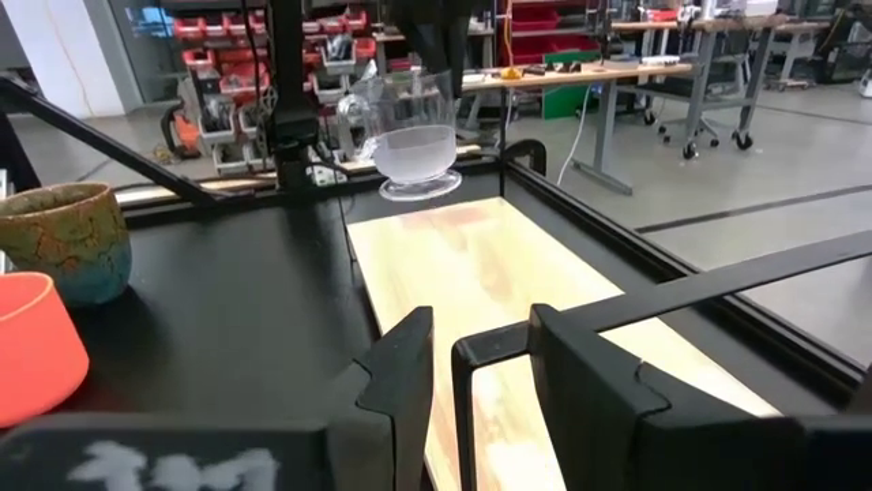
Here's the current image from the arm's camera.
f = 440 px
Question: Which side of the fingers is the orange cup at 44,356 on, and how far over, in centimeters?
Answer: left by 30.2

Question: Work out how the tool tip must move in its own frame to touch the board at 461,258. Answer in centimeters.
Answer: right by 1.1; down by 11.0; forward by 31.0

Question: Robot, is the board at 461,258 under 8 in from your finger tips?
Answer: no

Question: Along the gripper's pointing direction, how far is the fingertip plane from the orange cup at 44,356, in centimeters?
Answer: 17.4

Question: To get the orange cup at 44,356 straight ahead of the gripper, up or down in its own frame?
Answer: down

